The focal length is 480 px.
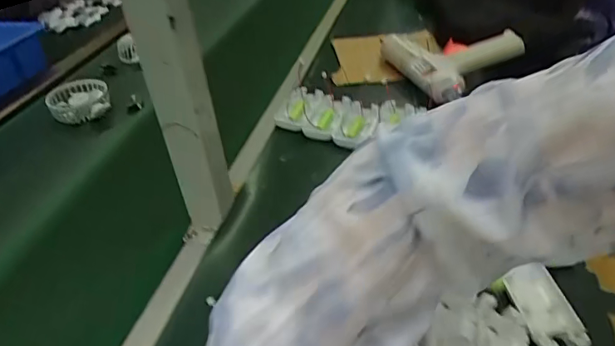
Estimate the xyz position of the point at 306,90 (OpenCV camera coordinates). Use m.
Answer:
(-0.002, -0.115, 0.667)

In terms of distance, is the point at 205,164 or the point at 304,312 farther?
the point at 205,164

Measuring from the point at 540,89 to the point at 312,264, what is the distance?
0.13m

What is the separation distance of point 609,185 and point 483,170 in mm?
51

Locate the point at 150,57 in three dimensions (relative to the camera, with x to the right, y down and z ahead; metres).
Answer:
(-0.123, -0.090, 0.375)

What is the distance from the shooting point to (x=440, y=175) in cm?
23.6

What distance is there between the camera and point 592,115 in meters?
0.20

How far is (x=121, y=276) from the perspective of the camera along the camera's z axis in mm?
501

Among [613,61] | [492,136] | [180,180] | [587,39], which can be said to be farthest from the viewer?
[587,39]

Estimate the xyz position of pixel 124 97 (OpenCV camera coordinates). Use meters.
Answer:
(-0.271, -0.111, 0.709)

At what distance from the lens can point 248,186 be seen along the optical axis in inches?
21.63

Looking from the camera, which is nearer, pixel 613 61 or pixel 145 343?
pixel 613 61

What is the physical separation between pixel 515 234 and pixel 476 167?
3.6 cm

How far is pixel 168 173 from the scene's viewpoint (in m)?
0.46

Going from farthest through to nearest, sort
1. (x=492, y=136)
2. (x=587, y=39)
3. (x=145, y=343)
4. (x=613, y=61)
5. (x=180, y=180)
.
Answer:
1. (x=587, y=39)
2. (x=180, y=180)
3. (x=145, y=343)
4. (x=492, y=136)
5. (x=613, y=61)

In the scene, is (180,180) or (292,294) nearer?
(292,294)

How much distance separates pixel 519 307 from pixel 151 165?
0.35m

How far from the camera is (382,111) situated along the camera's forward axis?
650mm

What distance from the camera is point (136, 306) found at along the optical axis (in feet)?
1.67

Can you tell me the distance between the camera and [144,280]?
0.51 meters

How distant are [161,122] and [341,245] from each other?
9.84 inches

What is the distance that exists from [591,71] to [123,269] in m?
0.45

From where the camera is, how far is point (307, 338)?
0.729 feet
